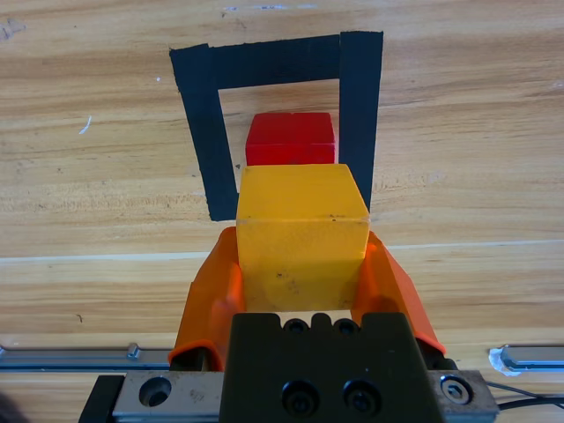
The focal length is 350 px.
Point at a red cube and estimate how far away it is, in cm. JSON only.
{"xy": [283, 138], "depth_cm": 15.6}
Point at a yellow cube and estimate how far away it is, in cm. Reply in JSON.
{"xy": [302, 213], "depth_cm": 11.2}
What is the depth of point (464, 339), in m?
0.29
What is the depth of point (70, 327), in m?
0.30
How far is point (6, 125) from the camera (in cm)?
19.5
